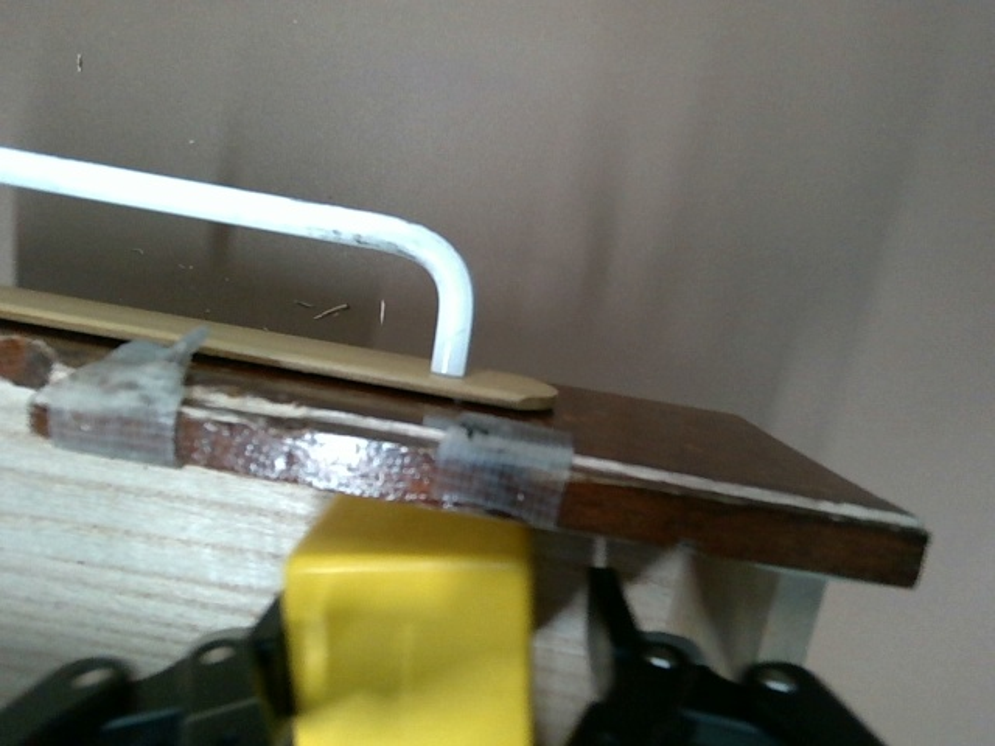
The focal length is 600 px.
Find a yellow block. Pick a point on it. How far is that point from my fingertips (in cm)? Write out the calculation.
Where the fingertips would meet: at (461, 594), depth ≈ 16.4 cm
Yellow block: at (409, 599), depth ≈ 11.8 cm
Ahead = object depth - fingertip depth = 11.8 - 16.4 = -4.6 cm
Right of the fingertips ≈ -0.7 cm
Down from the fingertips ≈ -1.6 cm
Straight-line distance = √(ahead² + right² + down²) = √((-4.6)² + (-0.7)² + (-1.6)²) = 4.9 cm
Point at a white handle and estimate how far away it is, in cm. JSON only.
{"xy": [39, 171], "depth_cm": 12.2}
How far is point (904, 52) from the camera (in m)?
0.245
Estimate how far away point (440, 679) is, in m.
0.121
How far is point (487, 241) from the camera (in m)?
0.267
